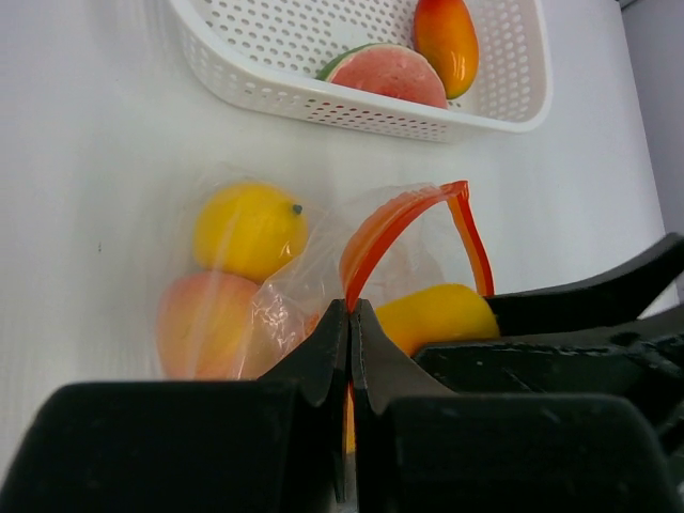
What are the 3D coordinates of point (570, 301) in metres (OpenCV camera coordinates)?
(0.111, 0.022, 0.206)

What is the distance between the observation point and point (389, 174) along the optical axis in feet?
1.295

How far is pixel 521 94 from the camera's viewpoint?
41.6 centimetres

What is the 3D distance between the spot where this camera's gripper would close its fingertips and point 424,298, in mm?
57

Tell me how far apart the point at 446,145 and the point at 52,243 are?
35.5cm

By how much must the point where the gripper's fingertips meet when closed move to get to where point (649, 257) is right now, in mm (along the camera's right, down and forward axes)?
(143, -19, 48)

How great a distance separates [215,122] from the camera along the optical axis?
1.060 ft

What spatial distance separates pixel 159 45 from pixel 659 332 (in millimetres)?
354

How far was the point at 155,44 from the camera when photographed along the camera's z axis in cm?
31.1

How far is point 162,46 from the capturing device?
31.3 cm

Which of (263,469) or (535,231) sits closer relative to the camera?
(263,469)

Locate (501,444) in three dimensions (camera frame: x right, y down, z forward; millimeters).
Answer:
(12, 14, 31)

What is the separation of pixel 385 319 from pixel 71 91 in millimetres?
263

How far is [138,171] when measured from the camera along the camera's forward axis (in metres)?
0.290

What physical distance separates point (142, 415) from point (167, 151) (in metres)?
0.306

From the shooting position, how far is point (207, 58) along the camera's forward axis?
27.3cm

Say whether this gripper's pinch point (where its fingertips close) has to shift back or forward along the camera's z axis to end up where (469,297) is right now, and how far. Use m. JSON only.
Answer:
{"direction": "forward", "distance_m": 0.046}

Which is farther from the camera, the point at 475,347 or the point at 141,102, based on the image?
the point at 141,102

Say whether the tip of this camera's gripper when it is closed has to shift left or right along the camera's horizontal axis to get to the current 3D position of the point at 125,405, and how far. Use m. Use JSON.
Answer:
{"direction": "left", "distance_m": 0.019}

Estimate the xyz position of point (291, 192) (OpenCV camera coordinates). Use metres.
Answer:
(-0.046, -0.053, 0.343)

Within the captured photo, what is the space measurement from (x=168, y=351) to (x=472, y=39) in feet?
1.279

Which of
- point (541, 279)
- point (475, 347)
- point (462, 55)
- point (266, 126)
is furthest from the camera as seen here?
point (541, 279)

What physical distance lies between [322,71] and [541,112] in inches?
8.10

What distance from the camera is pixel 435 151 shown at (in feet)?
1.407

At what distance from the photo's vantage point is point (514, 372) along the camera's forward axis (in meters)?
0.162

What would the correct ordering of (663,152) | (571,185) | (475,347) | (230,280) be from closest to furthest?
(475,347) → (230,280) → (571,185) → (663,152)

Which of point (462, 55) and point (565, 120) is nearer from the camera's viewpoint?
point (462, 55)
